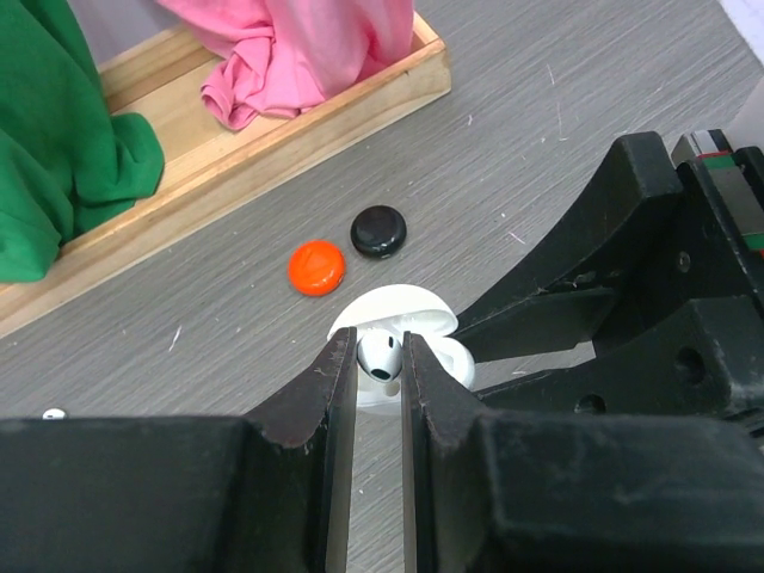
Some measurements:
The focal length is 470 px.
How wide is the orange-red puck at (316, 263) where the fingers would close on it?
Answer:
4.7 cm.
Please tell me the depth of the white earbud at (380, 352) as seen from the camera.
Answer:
15.3 cm.
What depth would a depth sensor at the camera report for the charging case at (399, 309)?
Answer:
15.9 cm.
